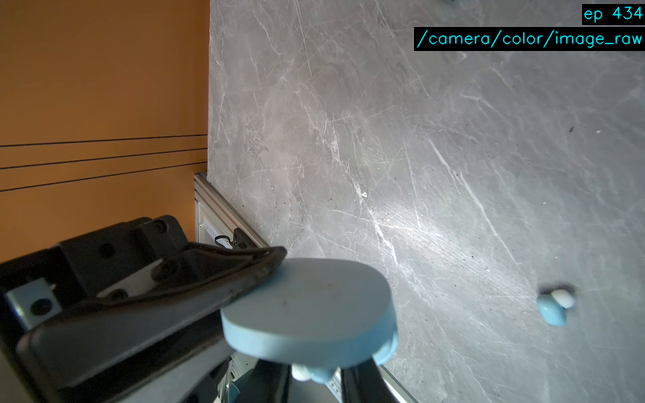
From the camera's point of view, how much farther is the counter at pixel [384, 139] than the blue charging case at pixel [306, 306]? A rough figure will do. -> About 18 cm.
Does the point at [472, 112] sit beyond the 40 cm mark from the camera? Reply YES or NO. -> NO.
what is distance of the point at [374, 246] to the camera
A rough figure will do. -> About 28 cm.
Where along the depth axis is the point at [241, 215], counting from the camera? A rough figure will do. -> About 49 cm.
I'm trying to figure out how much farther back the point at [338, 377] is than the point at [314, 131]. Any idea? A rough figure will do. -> About 8 cm.
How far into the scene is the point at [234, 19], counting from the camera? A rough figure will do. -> About 37 cm.
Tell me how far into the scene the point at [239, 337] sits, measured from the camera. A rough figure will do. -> About 7 cm.
